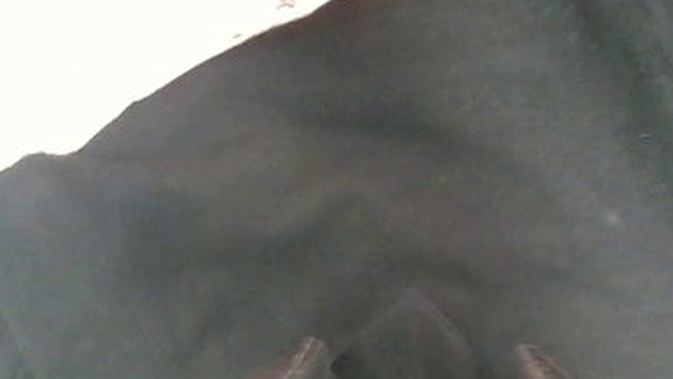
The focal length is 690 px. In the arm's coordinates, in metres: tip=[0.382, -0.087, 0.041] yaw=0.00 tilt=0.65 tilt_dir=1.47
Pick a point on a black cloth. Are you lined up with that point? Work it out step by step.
Black cloth: at (656, 123)
Spot straight below the gripper: (410, 344)
Offset right in the image ≈ 0.058 m
Offset up in the image ≈ 0.050 m
Image right, in the arm's axes = (cos(yaw), sin(yaw)) = (cos(0.00), sin(0.00)) = (1.000, 0.000)
Image up, in the arm's axes = (-sin(yaw), cos(yaw)) = (0.000, 1.000)
Move = offset right × image right + offset up × image up = 0.058 × (1.000, 0.000) + 0.050 × (0.000, 1.000) = (0.058, 0.050) m
Goal = tip + move = (0.382, -0.087) + (0.058, 0.050) = (0.440, -0.037) m
Distance to move = √(0.058² + 0.050²) = 0.077 m
Lined up (within 0.02 m)? 0.077 ≥ 0.02, so no
